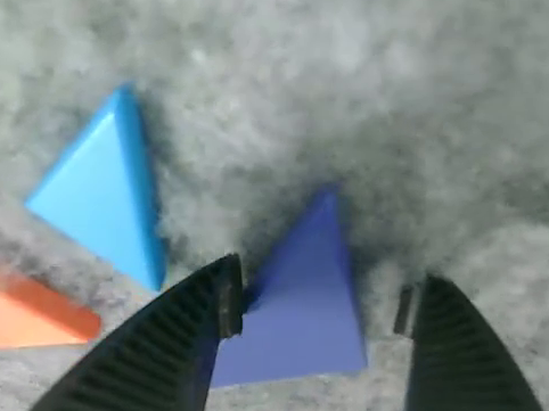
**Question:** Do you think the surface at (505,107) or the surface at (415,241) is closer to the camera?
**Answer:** Pretty sure it's the surface at (505,107).

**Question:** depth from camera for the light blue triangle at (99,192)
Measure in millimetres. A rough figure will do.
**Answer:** Depth: 103 mm.

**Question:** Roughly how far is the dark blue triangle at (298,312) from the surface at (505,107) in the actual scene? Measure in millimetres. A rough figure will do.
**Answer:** Straight line: 61 mm.

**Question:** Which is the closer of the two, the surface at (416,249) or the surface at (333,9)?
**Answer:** The surface at (333,9) is closer.

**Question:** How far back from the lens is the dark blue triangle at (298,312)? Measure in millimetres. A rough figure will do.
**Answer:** Looks like 118 mm.

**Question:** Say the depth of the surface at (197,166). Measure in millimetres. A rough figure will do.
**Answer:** 107 mm or so.

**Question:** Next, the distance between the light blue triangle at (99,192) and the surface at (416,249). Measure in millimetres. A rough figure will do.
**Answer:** I get 68 mm.

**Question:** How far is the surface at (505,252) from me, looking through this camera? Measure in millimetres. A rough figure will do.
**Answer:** It's 109 mm away.

